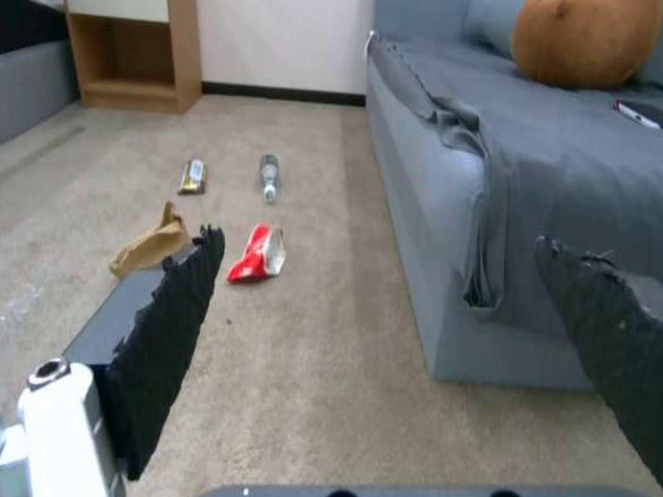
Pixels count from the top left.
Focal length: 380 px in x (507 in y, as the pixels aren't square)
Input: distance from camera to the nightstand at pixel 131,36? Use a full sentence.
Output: The distance from the camera to the nightstand at pixel 131,36 is 69.1in.
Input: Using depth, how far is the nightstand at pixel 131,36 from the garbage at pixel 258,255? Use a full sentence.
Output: The real-world distance between the nightstand at pixel 131,36 and the garbage at pixel 258,255 is approximately 57.1in.
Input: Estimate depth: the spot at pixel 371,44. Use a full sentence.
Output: In camera coordinates, the spot at pixel 371,44 has a depth of 56.0in.
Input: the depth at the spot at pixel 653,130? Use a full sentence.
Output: The camera is separated from the spot at pixel 653,130 by 24.5in.
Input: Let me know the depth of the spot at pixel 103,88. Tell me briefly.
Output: The scene depth at the spot at pixel 103,88 is 62.1in.
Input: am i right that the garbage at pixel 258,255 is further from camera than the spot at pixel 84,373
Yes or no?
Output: yes
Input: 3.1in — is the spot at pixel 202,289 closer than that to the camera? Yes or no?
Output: no
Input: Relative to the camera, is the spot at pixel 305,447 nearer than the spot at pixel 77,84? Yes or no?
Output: yes
